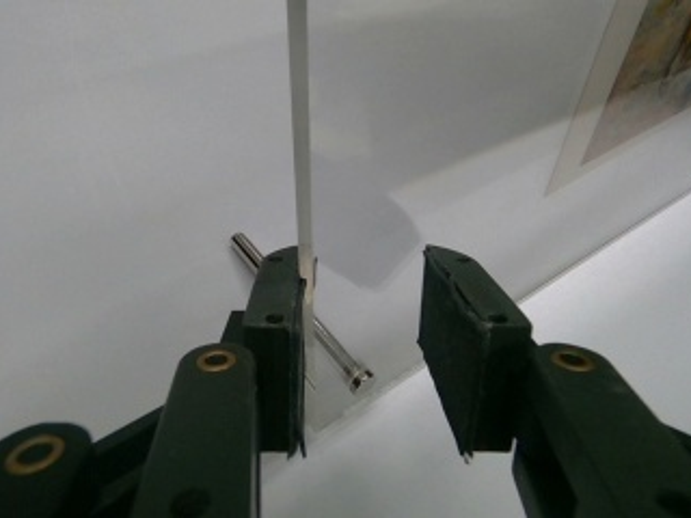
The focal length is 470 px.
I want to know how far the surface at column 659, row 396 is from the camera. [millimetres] Roughly 160 millimetres
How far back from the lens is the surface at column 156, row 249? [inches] Roughly 6 inches
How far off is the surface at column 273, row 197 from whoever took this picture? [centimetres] Roughly 18 centimetres
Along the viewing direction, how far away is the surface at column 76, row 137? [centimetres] Roughly 18 centimetres
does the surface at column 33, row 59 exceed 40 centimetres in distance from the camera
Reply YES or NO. NO
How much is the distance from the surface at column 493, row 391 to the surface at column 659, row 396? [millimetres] Roughly 116 millimetres
